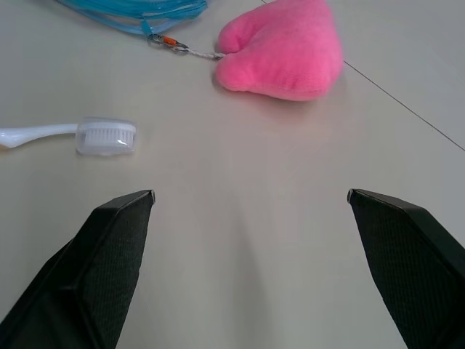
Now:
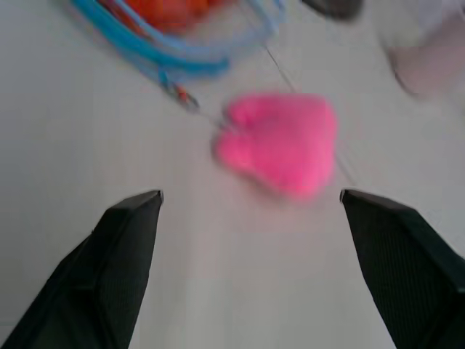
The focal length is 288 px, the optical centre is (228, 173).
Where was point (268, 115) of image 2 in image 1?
[260, 28]
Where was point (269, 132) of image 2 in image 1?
[266, 41]
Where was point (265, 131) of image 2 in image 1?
[261, 43]
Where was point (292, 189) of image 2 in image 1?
[306, 89]
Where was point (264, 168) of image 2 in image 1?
[270, 78]
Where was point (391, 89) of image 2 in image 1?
out of view
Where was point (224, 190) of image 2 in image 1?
[238, 120]
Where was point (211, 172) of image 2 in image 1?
[220, 106]
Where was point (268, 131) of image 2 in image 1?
[264, 41]
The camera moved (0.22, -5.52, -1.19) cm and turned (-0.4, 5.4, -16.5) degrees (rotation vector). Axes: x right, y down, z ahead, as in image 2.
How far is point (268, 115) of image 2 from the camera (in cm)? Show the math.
Same point in image 1: (260, 28)
Lens distortion: small
Without the rotation = (260, 28) rotated by (0.4, -5.4, 16.5) degrees = (273, 38)
Shift in y = 38 - 115 = -77 px
Pixels from centre = 38 - 173 = -135 px
Depth = (focal length * move down - pixels from centre * move ahead) / shift = (288 * (-5.52) - (-135) * (-1.19)) / (-77) = (-1589.76 - 160.65) / (-77) = -1750.41 / (-77) = 22.7 cm
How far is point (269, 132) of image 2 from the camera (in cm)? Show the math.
Same point in image 1: (266, 41)
Lens distortion: small
Without the rotation = (266, 41) rotated by (0.4, -5.4, 16.5) degrees = (275, 53)
Shift in y = 53 - 132 = -79 px
Pixels from centre = 53 - 173 = -120 px
Depth = (focal length * move down - pixels from centre * move ahead) / shift = (288 * (-5.52) - (-120) * (-1.19)) / (-79) = (-1589.76 - 142.8) / (-79) = -1732.56 / (-79) = 21.9 cm
